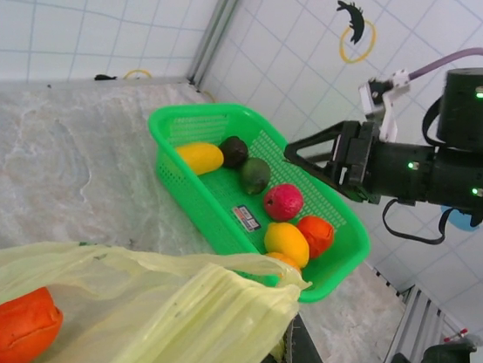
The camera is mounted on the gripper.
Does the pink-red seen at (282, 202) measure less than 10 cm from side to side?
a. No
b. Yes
b. Yes
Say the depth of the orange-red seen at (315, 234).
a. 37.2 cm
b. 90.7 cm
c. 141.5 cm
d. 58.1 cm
d. 58.1 cm
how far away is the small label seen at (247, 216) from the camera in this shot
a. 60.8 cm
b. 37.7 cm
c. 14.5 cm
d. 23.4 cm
a. 60.8 cm
